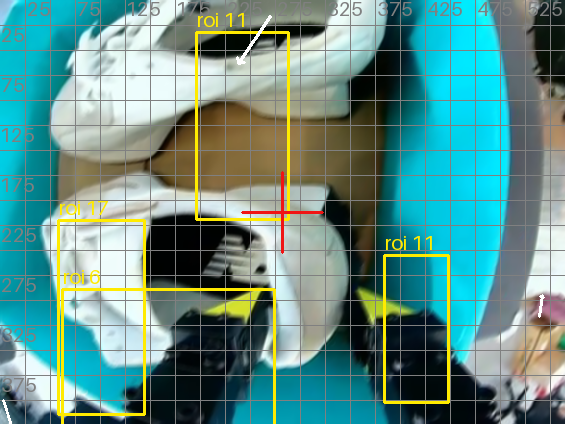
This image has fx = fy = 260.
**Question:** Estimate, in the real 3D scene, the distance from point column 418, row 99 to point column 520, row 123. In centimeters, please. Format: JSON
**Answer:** {"value_cm": 20.0}

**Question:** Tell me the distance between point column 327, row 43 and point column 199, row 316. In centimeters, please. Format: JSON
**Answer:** {"value_cm": 13.0}

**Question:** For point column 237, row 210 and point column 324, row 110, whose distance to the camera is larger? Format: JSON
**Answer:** {"value": "point column 324, row 110"}

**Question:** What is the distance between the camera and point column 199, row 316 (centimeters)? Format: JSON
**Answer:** {"value_cm": 8.7}

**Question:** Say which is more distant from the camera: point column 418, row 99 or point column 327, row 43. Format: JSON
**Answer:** {"value": "point column 418, row 99"}

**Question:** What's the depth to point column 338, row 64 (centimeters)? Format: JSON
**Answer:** {"value_cm": 12.1}

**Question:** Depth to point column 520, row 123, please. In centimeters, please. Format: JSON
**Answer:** {"value_cm": 19.2}

